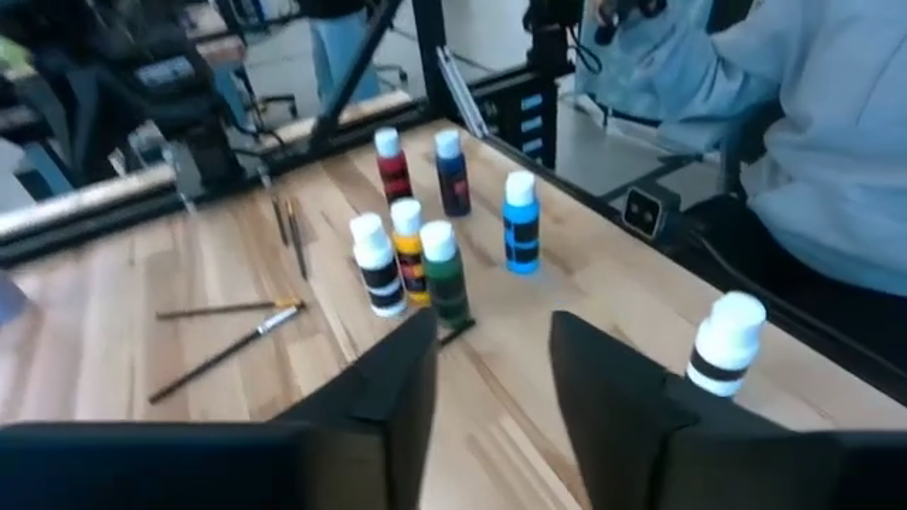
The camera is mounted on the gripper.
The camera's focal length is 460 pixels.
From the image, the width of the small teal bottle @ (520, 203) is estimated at 0.033 meters.
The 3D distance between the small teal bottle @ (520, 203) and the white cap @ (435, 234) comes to 0.094 meters.
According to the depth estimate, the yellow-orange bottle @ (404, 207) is 0.397 meters from the camera.
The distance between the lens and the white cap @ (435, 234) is 0.362 meters.
